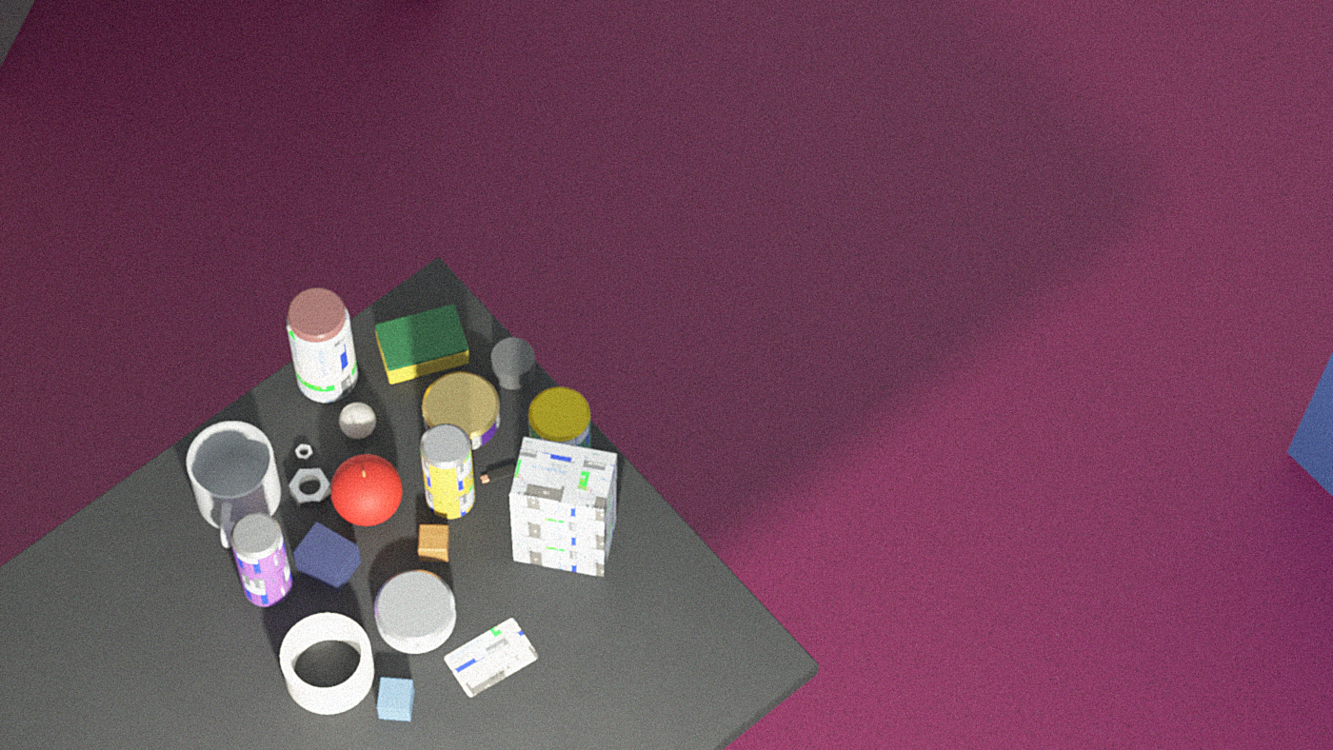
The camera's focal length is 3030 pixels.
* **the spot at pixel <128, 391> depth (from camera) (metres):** 4.36
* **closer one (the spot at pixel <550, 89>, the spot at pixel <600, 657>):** spot at pixel <600, 657>
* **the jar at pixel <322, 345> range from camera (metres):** 3.25
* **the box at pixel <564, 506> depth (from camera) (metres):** 3.14
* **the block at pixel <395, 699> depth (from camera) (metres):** 3.17
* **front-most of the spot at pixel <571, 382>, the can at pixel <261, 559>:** can at pixel <261, 559>
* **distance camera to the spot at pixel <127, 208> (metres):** 4.50
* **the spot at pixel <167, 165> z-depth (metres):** 4.54
